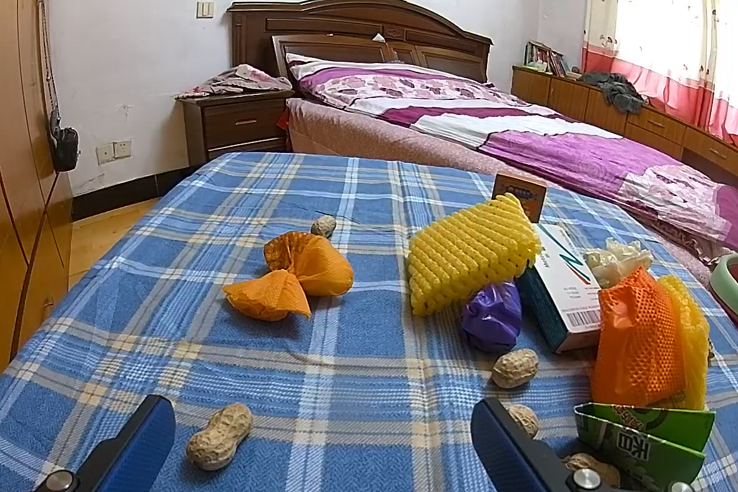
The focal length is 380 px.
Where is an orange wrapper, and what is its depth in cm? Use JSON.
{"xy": [293, 280], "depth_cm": 20.8}
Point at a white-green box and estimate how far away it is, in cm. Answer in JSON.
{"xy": [561, 305], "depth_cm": 18.6}
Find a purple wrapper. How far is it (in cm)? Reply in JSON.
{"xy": [492, 317], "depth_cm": 17.5}
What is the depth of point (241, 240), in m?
0.276
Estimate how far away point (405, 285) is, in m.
0.234
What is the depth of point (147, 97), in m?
1.532
